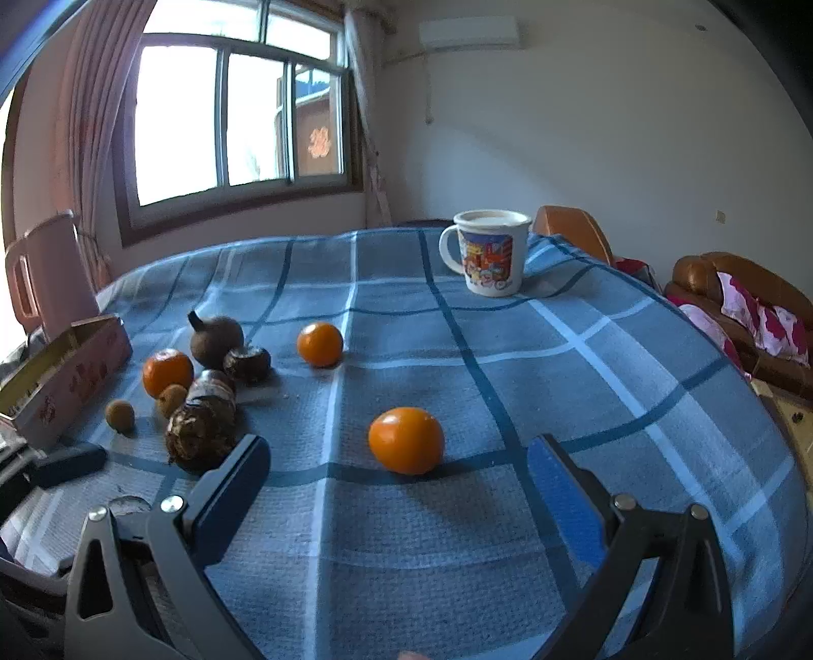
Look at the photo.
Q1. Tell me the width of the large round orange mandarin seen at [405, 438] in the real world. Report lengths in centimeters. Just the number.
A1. 3.7

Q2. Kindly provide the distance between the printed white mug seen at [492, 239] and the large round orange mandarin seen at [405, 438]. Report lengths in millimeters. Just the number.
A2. 270

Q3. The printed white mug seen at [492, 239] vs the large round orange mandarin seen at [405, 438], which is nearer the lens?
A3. large round orange mandarin

